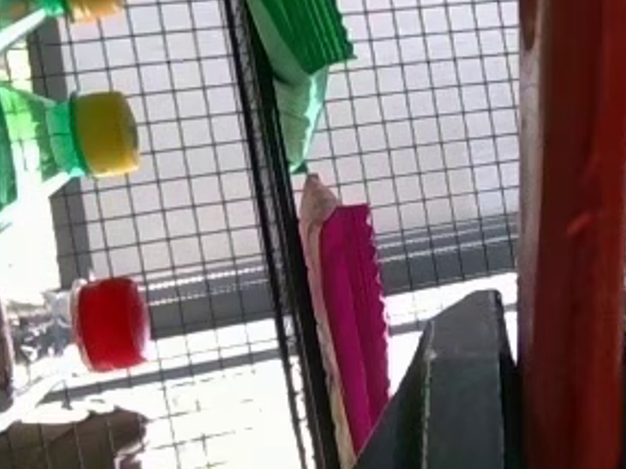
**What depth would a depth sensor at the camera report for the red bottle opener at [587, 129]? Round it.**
About 6 cm from the camera.

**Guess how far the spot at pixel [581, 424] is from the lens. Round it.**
That's 6 cm.

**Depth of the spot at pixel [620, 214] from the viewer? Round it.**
Approximately 6 cm.

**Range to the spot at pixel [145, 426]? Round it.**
It's 46 cm away.

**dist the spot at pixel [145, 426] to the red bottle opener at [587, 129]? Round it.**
Somewhere around 42 cm.

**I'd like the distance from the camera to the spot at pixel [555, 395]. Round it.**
It's about 6 cm away.

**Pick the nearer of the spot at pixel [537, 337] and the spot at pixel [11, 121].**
Going with the spot at pixel [537, 337].

